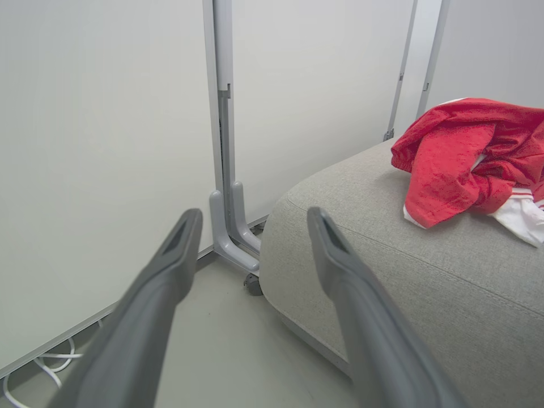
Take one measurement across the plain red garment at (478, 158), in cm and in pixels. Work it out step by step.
Physical size ≈ 15.5 cm
Edge pixels: (464, 99), (492, 212)
Size in the image = √((492 - 464)² + (212 - 99)²) = 116 px
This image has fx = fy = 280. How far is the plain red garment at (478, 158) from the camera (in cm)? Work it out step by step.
Depth = focal length × physical size / size in the image = 280 × 15.5 / 116 = 37.4 cm
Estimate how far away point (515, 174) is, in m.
0.345
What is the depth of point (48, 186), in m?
0.448
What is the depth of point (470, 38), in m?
1.150
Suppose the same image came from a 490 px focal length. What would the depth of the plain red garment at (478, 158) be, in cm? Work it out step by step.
Depth = focal length × physical size / size in the image = 490 × 15.5 / 116 = 65.5 cm
